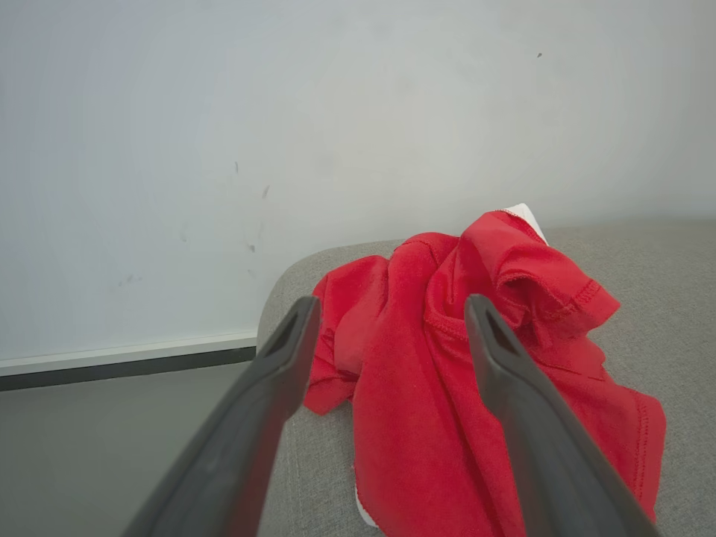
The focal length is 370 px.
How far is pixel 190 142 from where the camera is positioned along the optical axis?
487 mm

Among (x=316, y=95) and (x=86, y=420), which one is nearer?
(x=316, y=95)

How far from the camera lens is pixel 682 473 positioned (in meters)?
0.181

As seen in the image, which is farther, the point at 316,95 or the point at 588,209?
the point at 588,209

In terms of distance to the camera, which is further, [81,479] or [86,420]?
[86,420]

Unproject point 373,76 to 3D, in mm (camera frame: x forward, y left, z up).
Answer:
(458, -19, 234)

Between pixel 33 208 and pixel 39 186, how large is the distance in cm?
3.7

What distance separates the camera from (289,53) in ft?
1.443

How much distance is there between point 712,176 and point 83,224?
1.017 meters

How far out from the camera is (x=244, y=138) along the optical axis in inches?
19.26

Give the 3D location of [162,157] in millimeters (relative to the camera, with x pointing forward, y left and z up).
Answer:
(494, 244, 138)

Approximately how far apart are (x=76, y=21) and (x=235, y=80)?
15.8 centimetres

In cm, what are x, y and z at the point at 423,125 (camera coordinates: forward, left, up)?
(49.6, -8.9, 19.3)

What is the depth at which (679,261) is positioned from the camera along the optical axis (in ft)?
1.161

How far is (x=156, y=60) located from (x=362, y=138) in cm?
24.2

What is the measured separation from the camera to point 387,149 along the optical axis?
51.1 centimetres

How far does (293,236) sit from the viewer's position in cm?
57.5

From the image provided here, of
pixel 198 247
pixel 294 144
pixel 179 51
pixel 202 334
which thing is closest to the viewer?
pixel 179 51

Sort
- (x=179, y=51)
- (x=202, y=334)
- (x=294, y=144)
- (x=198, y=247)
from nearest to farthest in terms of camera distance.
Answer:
1. (x=179, y=51)
2. (x=294, y=144)
3. (x=198, y=247)
4. (x=202, y=334)

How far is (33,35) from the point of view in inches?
16.11

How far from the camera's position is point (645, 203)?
59.3 centimetres

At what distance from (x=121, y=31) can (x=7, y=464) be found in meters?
0.624

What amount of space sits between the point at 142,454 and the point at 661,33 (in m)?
0.962
